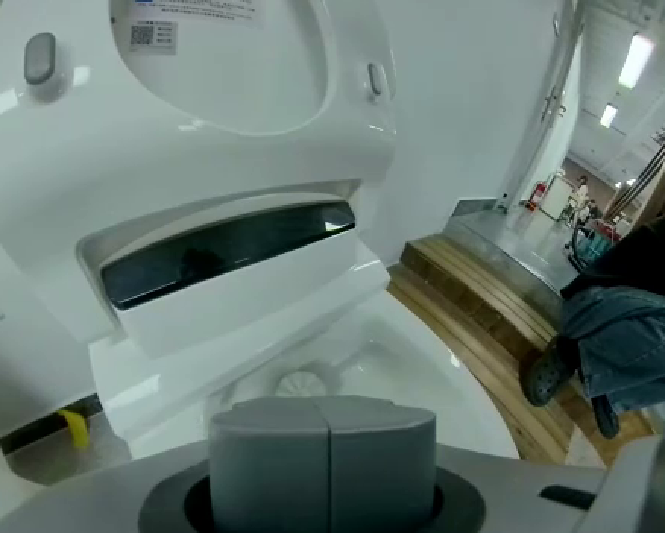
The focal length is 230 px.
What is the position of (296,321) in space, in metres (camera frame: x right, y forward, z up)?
(-0.041, 0.254, -0.062)

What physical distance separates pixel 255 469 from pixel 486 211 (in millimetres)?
1938

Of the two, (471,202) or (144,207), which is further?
(471,202)

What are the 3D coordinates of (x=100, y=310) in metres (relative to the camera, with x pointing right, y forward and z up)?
(-0.181, 0.127, -0.025)

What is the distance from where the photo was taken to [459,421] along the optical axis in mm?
237

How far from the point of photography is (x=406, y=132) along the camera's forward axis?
0.647m

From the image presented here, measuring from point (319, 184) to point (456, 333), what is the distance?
774 millimetres

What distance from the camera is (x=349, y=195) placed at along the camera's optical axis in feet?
1.069

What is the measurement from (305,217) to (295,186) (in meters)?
0.042

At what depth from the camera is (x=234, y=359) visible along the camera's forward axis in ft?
0.653

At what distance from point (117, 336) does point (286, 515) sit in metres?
0.211

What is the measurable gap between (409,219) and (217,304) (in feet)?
2.864

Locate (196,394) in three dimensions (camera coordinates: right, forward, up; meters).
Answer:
(-0.128, 0.171, -0.116)

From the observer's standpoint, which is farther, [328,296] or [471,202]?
[471,202]

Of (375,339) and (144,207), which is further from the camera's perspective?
(375,339)

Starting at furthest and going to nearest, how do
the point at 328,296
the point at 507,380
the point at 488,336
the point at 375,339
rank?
the point at 488,336
the point at 507,380
the point at 375,339
the point at 328,296

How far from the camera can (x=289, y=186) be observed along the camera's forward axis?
0.753 ft

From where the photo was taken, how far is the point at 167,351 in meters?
0.169

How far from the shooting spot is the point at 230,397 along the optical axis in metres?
0.274

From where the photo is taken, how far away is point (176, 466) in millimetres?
48

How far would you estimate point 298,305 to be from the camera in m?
0.263

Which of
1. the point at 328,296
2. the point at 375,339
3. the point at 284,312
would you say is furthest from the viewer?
the point at 375,339

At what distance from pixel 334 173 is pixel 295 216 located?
6.5 centimetres
